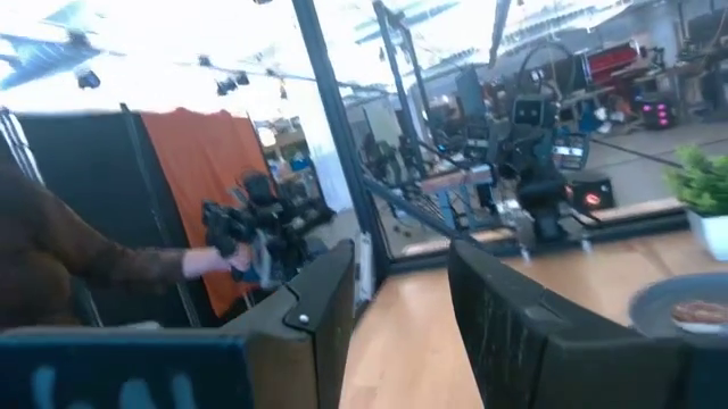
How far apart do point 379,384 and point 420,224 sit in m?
0.470

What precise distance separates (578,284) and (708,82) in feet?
15.390

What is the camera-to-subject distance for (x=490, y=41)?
11.912 ft

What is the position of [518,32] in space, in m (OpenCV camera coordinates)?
(1.699, -1.904, 4.051)

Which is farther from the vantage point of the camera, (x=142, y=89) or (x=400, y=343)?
(x=142, y=89)

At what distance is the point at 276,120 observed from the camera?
3.916 meters

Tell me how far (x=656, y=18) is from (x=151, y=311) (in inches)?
209.91

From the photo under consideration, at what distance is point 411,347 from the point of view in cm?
55.3

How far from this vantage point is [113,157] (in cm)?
219.1

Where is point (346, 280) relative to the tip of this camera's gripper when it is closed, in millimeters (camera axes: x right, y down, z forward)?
(-15, -1, -20)

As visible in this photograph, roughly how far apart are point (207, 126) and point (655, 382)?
3.227 meters

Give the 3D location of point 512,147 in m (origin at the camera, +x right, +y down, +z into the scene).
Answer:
(0.236, -0.092, 0.588)

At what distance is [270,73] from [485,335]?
4.304 meters

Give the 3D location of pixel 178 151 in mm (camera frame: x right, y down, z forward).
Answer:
(-1326, -383, 2639)

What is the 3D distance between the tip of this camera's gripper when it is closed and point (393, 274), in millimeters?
779

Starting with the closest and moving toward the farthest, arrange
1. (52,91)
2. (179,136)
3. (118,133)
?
(118,133), (179,136), (52,91)

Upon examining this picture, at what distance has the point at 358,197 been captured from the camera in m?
0.846

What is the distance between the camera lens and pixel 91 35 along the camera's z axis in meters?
3.047

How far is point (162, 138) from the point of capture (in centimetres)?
254.0

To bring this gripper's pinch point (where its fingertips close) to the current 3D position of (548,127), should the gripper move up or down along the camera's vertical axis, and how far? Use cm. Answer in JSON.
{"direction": "up", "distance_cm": 14.2}

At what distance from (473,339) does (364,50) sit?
3.696 metres

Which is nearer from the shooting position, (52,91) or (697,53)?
(52,91)

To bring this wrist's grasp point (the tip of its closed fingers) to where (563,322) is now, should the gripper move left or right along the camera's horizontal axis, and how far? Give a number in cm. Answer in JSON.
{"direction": "right", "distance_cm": 2.4}

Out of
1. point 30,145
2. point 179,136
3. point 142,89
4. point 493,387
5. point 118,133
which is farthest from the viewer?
point 142,89

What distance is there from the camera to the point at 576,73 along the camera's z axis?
408.3 cm

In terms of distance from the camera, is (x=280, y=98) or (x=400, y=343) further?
(x=280, y=98)

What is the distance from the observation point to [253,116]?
12.677ft
